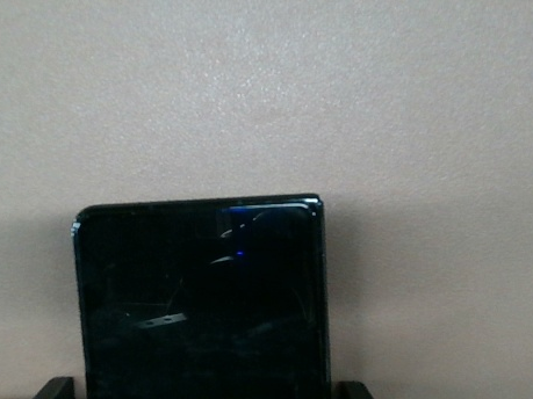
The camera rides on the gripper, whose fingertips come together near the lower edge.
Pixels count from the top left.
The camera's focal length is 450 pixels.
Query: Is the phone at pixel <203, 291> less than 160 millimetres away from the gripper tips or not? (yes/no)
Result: yes
